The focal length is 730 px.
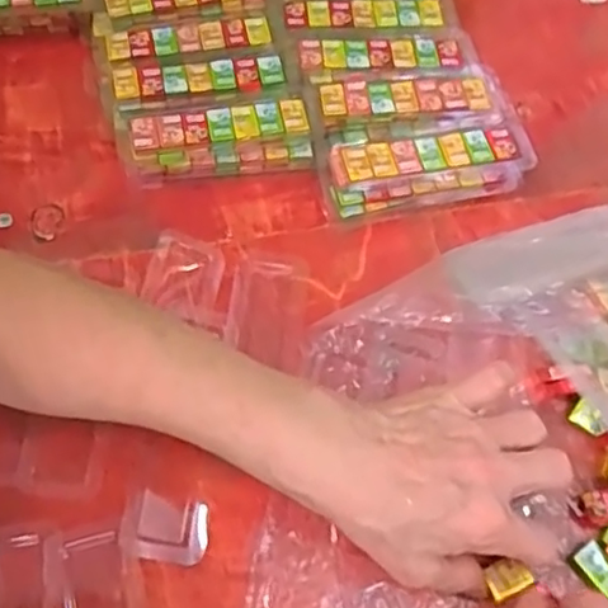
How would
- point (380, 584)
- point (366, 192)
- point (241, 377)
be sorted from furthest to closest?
point (366, 192) > point (380, 584) > point (241, 377)

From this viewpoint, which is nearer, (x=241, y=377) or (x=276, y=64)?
(x=241, y=377)

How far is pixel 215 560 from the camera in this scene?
41.0cm

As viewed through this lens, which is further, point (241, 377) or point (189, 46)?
point (189, 46)

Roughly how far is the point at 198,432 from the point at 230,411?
0.018 m

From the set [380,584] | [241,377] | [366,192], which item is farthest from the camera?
[366,192]

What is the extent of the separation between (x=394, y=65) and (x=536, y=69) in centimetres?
13.8

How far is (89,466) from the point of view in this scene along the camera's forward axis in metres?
0.415

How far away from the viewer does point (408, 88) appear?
51.3 cm

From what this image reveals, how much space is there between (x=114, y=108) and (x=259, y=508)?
277 millimetres

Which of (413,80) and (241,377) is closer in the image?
(241,377)

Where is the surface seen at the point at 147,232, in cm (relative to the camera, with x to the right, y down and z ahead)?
(-10.5, -4.9, 48.0)

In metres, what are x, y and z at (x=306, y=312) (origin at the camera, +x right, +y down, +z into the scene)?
(0.000, 0.003, 0.474)

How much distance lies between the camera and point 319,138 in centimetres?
50.2

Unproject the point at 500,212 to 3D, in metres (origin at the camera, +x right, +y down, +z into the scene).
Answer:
(0.136, -0.067, 0.522)

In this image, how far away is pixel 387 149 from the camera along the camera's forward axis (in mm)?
491

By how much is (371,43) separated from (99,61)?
20.3 centimetres

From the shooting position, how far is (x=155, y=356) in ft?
1.171

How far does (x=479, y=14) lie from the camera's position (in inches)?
24.13

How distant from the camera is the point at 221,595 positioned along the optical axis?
40.4 centimetres

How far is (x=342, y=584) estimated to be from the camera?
0.414 meters

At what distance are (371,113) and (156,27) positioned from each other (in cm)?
17.3

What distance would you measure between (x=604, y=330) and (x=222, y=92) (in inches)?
11.47
